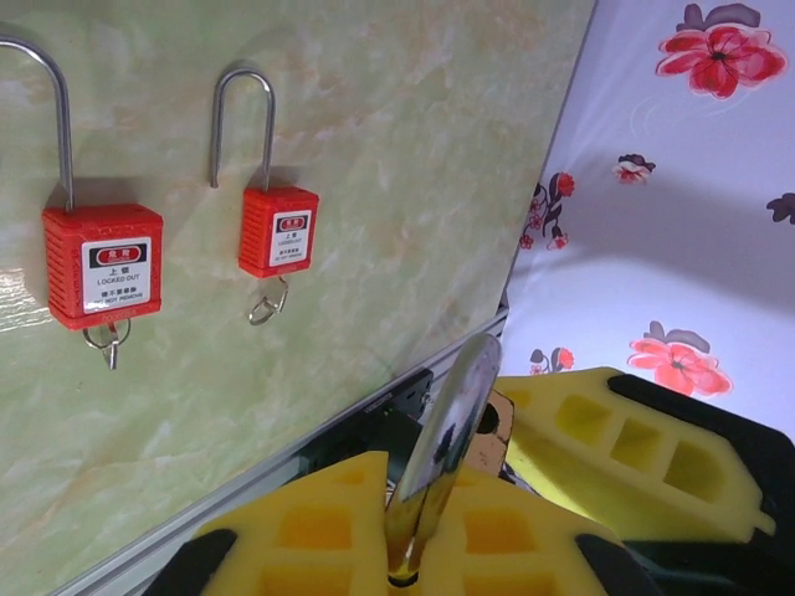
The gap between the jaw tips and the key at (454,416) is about 0.037 meters.
